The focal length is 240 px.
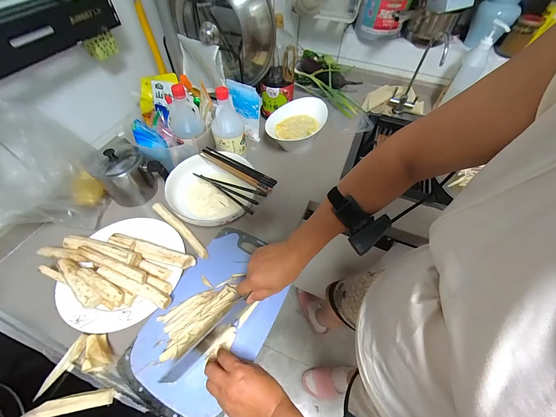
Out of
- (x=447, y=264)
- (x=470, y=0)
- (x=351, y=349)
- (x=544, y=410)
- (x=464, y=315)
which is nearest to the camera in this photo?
(x=544, y=410)

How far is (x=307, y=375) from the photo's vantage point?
1.061 m

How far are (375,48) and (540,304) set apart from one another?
1044 millimetres

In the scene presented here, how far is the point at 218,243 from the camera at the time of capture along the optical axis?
1.881 ft

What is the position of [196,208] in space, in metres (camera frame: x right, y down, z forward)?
(-0.199, -0.001, 0.599)

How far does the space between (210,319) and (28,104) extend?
1.808 feet

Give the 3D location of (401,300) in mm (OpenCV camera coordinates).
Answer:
(161, 120, 317)

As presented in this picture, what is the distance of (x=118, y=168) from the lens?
570 millimetres

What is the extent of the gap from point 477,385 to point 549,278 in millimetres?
98

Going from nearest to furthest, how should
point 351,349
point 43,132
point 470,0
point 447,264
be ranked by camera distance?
1. point 447,264
2. point 43,132
3. point 470,0
4. point 351,349

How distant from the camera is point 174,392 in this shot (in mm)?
404

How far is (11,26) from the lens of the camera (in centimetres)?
40.8

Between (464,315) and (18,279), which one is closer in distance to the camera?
(464,315)

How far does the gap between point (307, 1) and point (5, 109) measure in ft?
2.852

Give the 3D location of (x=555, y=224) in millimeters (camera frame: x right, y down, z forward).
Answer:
(199, 12, 175)

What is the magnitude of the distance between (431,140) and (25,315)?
76.5cm

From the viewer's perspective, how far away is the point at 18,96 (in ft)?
1.514

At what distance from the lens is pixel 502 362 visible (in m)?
0.183

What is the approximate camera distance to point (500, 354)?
0.603ft

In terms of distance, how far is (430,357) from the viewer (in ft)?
0.835

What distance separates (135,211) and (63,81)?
0.324 meters

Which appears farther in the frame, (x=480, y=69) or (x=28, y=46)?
(x=480, y=69)

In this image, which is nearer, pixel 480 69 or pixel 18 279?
pixel 18 279
